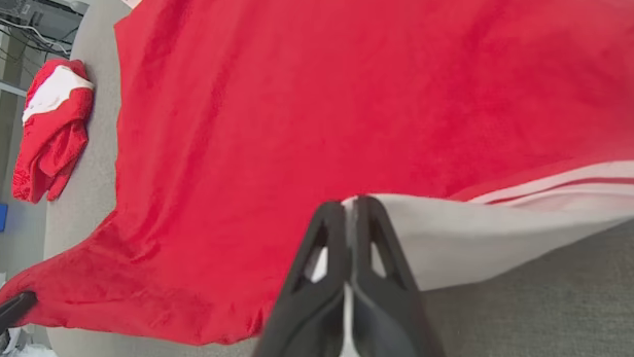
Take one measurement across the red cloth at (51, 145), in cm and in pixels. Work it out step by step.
Physical size ≈ 15.9 cm
Edges: (43, 195), (67, 60)
Size in pixels = √((67 - 43)² + (195 - 60)²) = 137 px
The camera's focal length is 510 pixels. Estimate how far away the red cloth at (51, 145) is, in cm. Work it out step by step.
Distance = focal length × physical size / size in pixels = 510 × 15.9 / 137 = 59.2 cm
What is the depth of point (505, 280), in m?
0.178
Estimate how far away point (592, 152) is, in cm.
15.8
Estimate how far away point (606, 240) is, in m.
0.156
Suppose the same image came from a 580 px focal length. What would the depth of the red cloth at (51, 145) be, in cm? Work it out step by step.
Distance = focal length × physical size / size in pixels = 580 × 15.9 / 137 = 67.3 cm
